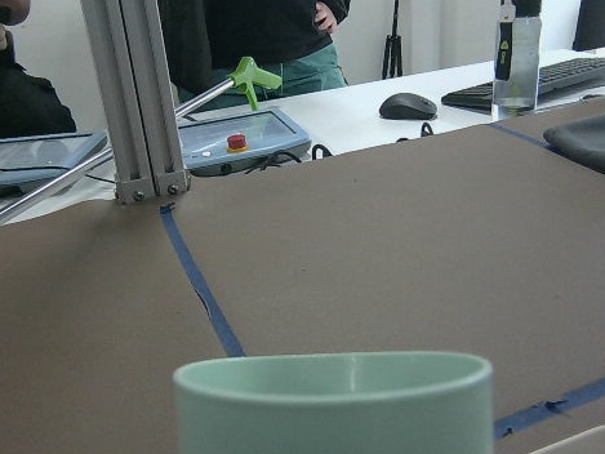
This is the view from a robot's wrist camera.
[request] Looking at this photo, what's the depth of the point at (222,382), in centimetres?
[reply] Close to 16.1 centimetres.
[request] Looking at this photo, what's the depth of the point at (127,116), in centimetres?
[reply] Close to 53.7 centimetres.
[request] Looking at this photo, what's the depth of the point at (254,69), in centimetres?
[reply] Close to 120.6 centimetres.
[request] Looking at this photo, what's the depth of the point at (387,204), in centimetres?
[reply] Close to 54.0 centimetres.
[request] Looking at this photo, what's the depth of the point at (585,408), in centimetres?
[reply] Close to 30.0 centimetres.
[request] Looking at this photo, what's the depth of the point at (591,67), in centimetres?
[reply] Close to 127.3 centimetres.
